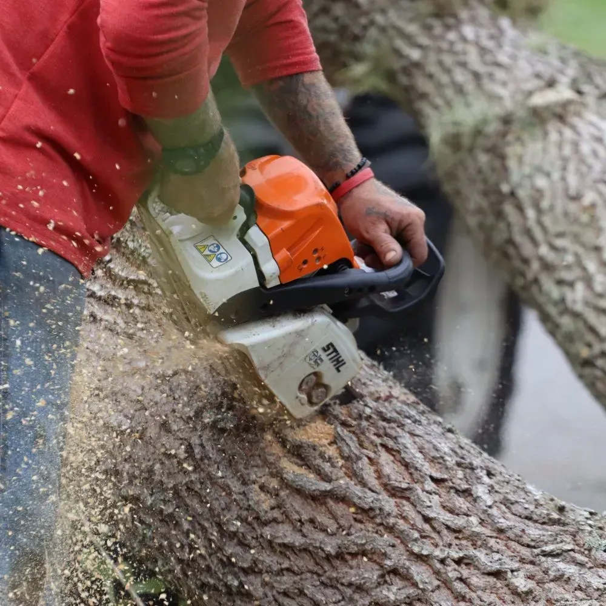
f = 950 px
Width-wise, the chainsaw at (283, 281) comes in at 0.7 ft.
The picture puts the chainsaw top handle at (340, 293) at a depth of 4.0 ft.
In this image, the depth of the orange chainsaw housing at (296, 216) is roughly 3.9 ft.
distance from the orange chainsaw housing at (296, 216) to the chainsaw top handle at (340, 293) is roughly 0.4 ft
